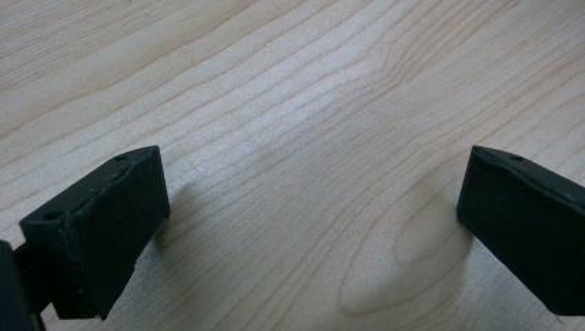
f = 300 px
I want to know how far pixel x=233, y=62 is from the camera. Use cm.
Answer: 12
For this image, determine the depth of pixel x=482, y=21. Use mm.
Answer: 129
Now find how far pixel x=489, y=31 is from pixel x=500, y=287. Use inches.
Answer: 4
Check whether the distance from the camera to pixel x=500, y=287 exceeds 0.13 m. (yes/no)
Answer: no
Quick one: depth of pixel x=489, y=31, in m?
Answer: 0.13
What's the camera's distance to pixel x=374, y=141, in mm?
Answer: 106
